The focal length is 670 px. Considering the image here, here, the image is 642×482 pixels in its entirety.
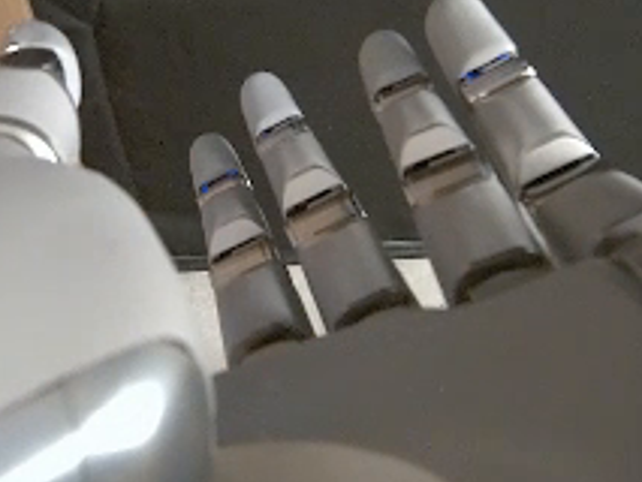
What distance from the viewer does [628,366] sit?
0.07 m

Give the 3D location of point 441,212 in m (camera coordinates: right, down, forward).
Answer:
(0.019, -0.005, 0.119)

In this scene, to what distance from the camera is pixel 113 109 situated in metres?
0.64

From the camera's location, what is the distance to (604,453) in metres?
0.06

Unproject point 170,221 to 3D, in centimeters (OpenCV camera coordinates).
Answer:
(-18.3, -2.2, 78.2)

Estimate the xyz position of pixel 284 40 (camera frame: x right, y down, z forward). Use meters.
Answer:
(-0.035, -0.167, 0.591)

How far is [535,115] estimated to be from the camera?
12.4 cm

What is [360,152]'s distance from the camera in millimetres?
711

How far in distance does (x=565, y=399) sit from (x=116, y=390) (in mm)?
40

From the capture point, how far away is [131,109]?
64.3 centimetres

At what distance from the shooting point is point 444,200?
0.12m

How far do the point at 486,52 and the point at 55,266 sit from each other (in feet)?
0.35

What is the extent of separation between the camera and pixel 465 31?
140mm

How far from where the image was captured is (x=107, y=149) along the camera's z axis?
26.79 inches
